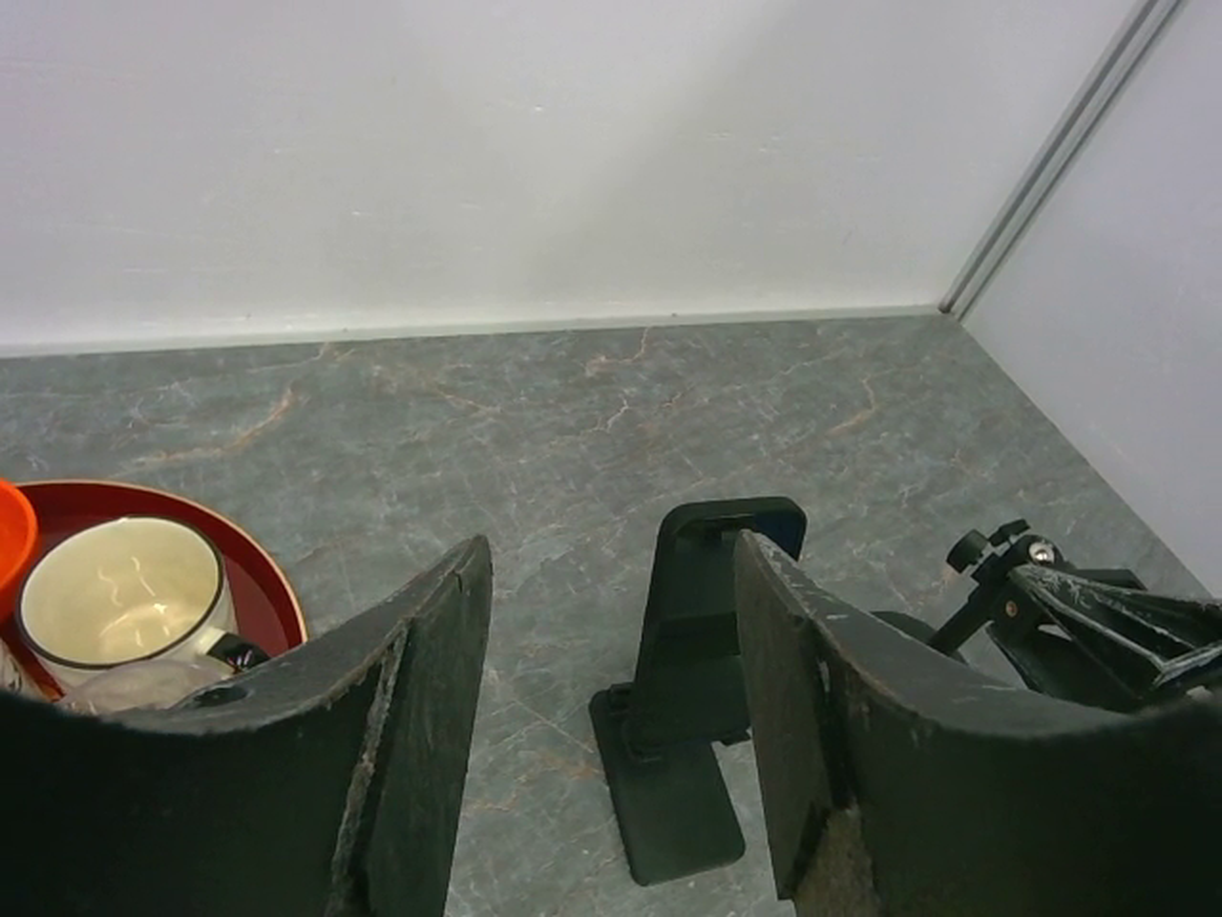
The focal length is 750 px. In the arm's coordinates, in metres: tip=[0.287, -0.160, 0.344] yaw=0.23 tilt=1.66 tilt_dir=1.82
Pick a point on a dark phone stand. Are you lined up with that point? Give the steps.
Dark phone stand: at (659, 725)
Where the gripper would land if lowered vertically: below the image
Offset right in the image: about 0.077 m
Offset up in the image: about 0.088 m
Image right, in the arm's axes = (cos(yaw), sin(yaw)) = (cos(0.23), sin(0.23)) = (0.974, 0.228)
Image up, in the arm's axes = (-sin(yaw), cos(yaw)) = (-0.228, 0.974)
Move = offset right * image right + offset up * image up = 0.077 * (0.974, 0.228) + 0.088 * (-0.228, 0.974) = (0.055, 0.103) m
Target = tip + move = (0.287, -0.160) + (0.055, 0.103) = (0.342, -0.057) m
Length of the move = sqrt(0.055^2 + 0.103^2) = 0.117 m
Lined up (within 0.02 m)? 0.117 >= 0.02, so no
